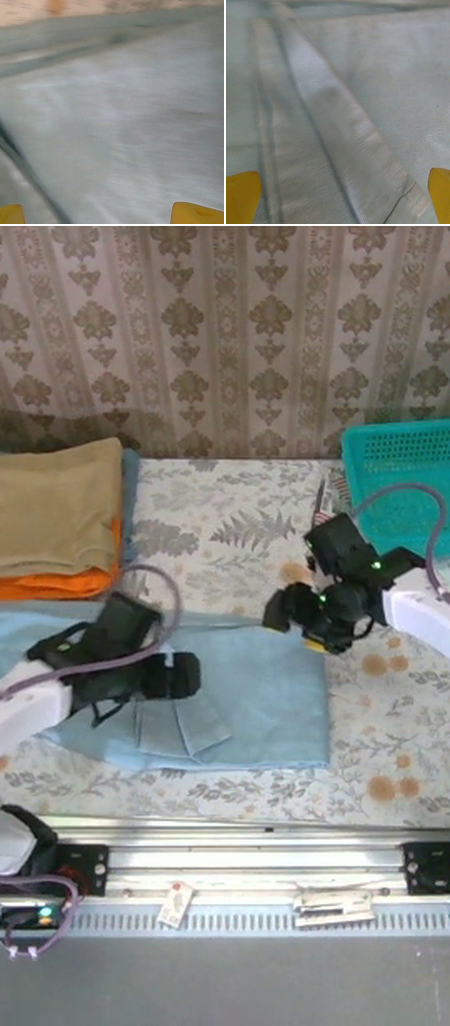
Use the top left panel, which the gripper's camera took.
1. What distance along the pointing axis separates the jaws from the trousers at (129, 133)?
3.9in
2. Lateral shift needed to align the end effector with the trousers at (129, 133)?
Right 1.1in
